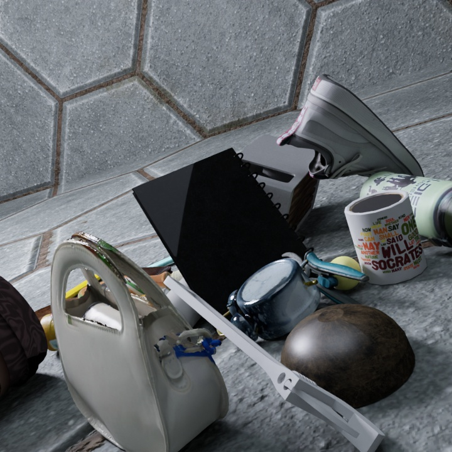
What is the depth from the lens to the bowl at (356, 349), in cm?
51.9
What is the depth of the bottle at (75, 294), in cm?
78.9
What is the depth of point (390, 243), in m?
0.656
